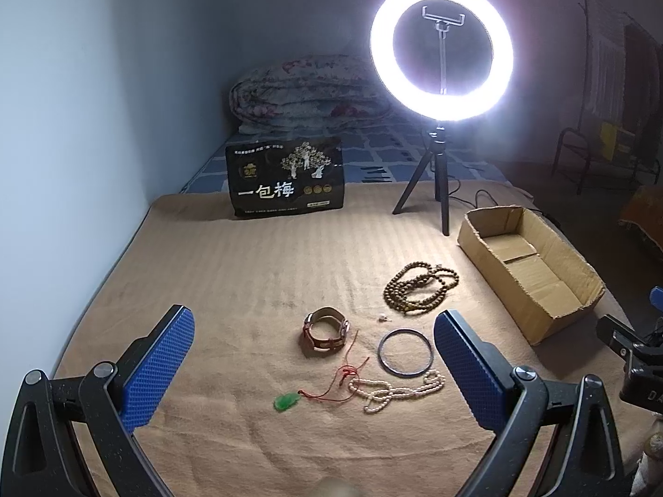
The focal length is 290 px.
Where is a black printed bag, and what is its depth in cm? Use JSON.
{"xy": [286, 178], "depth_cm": 56.0}
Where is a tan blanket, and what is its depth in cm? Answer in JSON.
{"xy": [241, 288], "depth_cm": 41.9}
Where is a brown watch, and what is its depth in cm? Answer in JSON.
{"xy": [326, 336], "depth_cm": 34.2}
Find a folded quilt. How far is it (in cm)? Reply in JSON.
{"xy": [306, 96], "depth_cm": 111.3}
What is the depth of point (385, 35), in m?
0.38
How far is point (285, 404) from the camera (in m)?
0.27
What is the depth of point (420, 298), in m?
0.38
